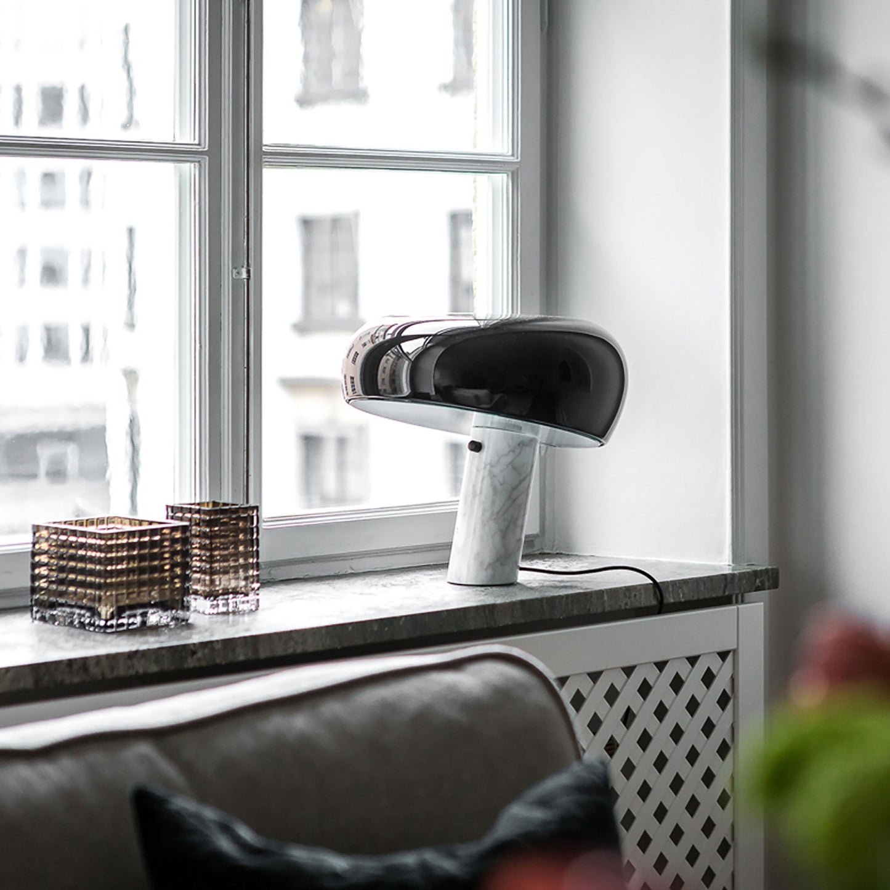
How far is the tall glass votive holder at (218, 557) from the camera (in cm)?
391.7
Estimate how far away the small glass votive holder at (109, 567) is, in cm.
379.3
